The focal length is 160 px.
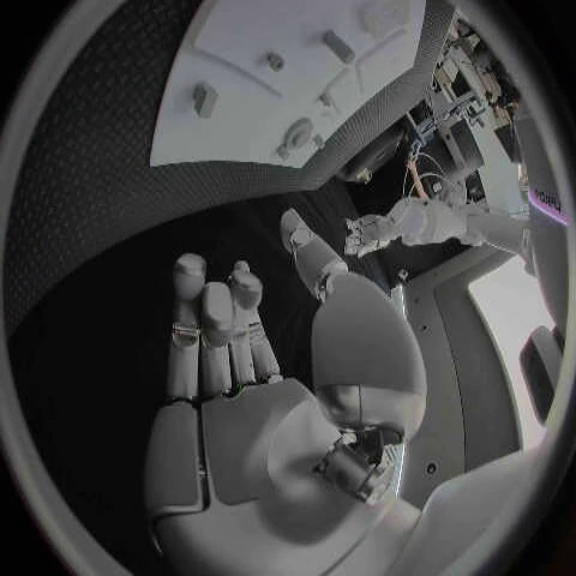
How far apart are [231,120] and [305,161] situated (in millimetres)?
298

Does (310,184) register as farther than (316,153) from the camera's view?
Yes

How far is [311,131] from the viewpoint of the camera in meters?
0.260

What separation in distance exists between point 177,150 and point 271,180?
0.285 metres

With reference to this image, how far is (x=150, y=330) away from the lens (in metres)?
0.361

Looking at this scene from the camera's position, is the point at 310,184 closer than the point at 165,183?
No

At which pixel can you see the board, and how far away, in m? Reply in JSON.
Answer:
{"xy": [240, 120], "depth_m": 0.160}

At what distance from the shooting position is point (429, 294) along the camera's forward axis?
2.084m

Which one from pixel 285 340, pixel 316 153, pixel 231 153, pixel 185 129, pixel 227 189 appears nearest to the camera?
pixel 185 129

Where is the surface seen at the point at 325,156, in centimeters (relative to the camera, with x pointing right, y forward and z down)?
(14.0, 45.6, -34.4)

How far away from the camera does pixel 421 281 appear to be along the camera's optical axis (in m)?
2.412

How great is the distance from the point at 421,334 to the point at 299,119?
264.9 centimetres

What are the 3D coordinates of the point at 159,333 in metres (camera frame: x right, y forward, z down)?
(-0.357, 0.378, 0.105)

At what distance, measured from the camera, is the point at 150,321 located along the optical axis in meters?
0.367

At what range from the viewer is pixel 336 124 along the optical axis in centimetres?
29.8

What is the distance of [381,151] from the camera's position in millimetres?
1036

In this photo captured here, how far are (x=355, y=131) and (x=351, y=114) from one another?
144mm

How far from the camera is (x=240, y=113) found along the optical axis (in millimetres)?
150
